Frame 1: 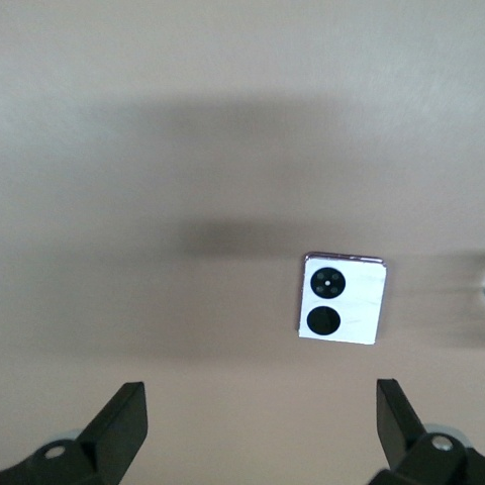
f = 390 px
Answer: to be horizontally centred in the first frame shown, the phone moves left.
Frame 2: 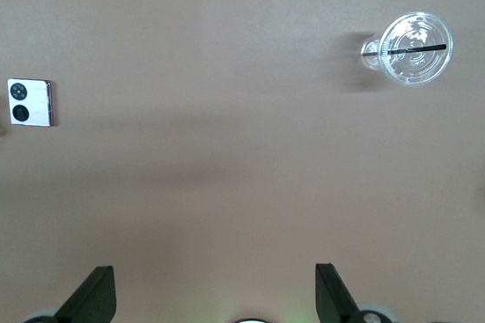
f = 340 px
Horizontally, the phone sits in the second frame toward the left.
